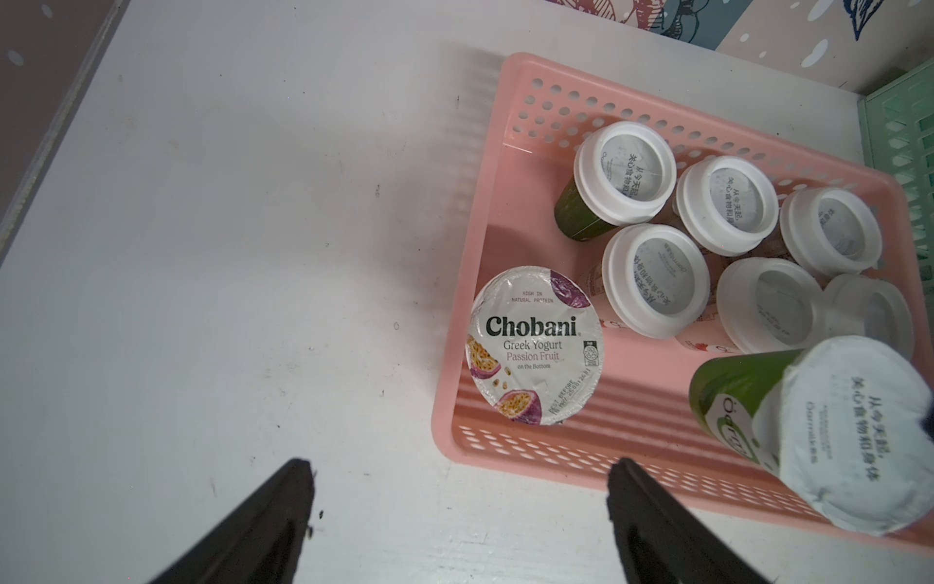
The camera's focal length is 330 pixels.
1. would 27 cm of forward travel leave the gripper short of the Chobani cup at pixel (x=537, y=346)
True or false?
false
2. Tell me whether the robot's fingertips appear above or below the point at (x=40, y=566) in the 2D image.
The robot's fingertips appear above the point at (x=40, y=566) in the 2D image.
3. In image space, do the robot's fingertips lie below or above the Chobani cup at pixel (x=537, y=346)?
The robot's fingertips appear below the Chobani cup at pixel (x=537, y=346) in the picture.
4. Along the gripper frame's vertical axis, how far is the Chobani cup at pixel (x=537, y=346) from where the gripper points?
It's 4.4 cm down.
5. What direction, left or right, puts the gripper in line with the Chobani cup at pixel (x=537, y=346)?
Confirmed: right.
